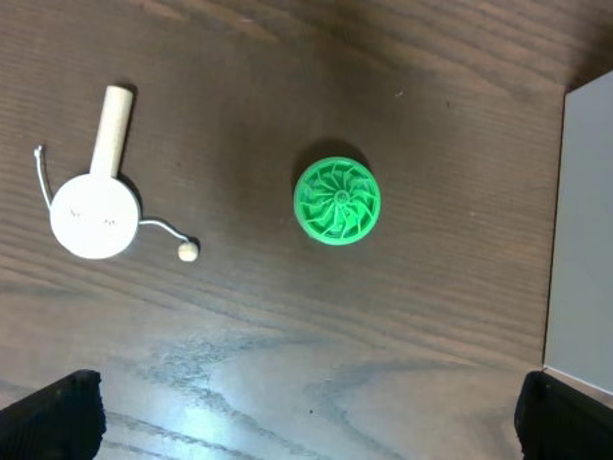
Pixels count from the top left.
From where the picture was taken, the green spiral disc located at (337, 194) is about 25 cm away.
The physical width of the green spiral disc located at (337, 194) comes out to 5 cm.
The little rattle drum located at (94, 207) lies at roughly 26 cm from the camera.
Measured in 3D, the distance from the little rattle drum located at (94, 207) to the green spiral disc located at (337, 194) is 14 cm.
